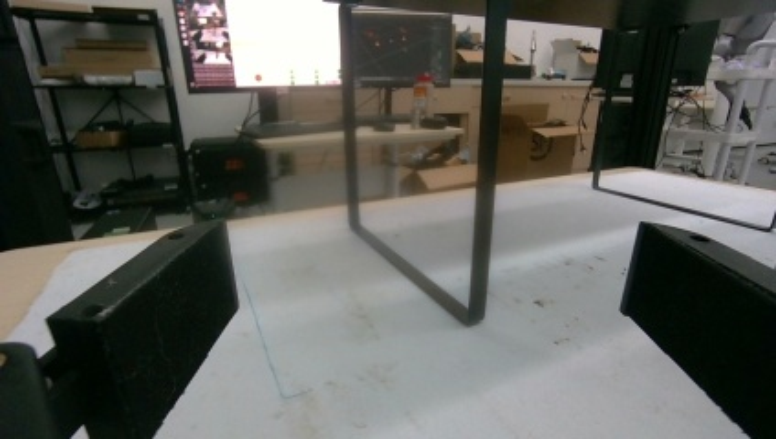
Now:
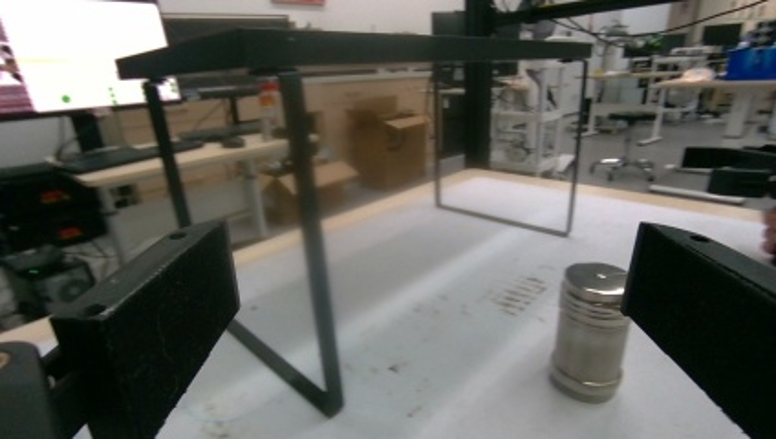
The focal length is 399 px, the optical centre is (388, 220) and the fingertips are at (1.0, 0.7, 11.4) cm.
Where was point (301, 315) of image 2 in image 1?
[443, 246]
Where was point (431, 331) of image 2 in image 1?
[583, 282]
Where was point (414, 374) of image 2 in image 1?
[562, 311]
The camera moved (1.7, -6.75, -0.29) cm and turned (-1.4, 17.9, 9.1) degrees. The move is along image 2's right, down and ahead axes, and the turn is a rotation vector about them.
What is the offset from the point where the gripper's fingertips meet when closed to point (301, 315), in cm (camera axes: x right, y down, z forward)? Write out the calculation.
Same point in image 1: (443, 246)
Lens distortion: small
Corrected for the turn = (443, 246) rotated by (1.4, -17.9, -9.1) degrees = (320, 237)
Disparity in y = 237 - 315 = -78 px
Pixels from centre = 237 - 220 = 17 px
Depth = (focal length * move down - pixels from centre * move ahead) / disparity = (399 * (-6.75) - 17 * (-0.29)) / (-78) = (-2693.25 - (-4.93)) / (-78) = -2688.32 / (-78) = 34.5 cm
Right of the camera = (x - centre x) * depth / focal length = (301 - 388) * 34.5 / 399 = -7.5 cm
Down from the camera = (y - centre y) * depth / focal length = (315 - 220) * 34.5 / 399 = 8.2 cm
Offset = (right, down, depth) - fingertips = (-7.5, 8.2, 34.5) - (1.0, 0.7, 11.4) = (-8.5, 7.5, 23.1) cm
Between the fingers? no
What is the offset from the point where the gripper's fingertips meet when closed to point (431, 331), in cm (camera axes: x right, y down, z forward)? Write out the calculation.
Same point in image 1: (583, 282)
Lens distortion: small
Corrected for the turn = (583, 282) rotated by (1.4, -17.9, -9.1) degrees = (451, 247)
Disparity in y = 247 - 331 = -84 px
Pixels from centre = 247 - 220 = 27 px
Depth = (focal length * move down - pixels from centre * move ahead) / disparity = (399 * (-6.75) - 27 * (-0.29)) / (-84) = (-2693.25 - (-7.83)) / (-84) = -2685.42 / (-84) = 32.0 cm
Right of the camera = (x - centre x) * depth / focal length = (431 - 388) * 32.0 / 399 = 3.4 cm
Down from the camera = (y - centre y) * depth / focal length = (331 - 220) * 32.0 / 399 = 8.9 cm
Offset = (right, down, depth) - fingertips = (3.4, 8.9, 32.0) - (1.0, 0.7, 11.4) = (2.4, 8.2, 20.6) cm
Between the fingers? no
